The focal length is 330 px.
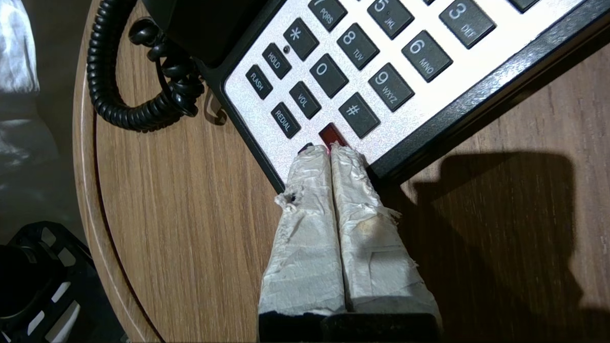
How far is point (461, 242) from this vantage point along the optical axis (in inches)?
5.73

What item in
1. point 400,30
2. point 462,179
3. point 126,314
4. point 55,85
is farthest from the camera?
point 55,85

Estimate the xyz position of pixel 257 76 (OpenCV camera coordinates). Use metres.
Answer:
(-0.021, -0.042, 0.147)

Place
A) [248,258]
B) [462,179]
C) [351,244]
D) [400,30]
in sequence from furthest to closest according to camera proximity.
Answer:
[248,258] > [462,179] > [400,30] > [351,244]

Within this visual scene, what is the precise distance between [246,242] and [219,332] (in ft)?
0.204

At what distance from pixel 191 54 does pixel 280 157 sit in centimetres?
6.4

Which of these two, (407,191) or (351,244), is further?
(407,191)

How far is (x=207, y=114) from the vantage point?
0.666ft

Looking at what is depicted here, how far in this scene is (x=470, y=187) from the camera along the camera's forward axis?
144mm

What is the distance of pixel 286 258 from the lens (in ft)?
0.257

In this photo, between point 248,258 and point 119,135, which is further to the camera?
point 119,135

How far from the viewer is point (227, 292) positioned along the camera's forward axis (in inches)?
7.87

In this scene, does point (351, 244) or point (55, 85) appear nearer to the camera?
point (351, 244)

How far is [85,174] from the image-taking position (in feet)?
0.818

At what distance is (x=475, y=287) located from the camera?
0.143 m

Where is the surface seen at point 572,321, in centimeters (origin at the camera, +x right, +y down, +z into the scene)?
(10.5, 5.9, 12.9)

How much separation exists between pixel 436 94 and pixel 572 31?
0.125ft

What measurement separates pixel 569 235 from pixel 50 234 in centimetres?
58.2

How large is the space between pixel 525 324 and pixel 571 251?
3.5 cm

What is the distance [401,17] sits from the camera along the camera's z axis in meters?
0.113

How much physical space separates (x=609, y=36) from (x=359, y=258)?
12.9 cm

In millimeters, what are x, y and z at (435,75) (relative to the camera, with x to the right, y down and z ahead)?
(43, -32, 110)

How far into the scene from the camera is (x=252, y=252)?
0.629 ft
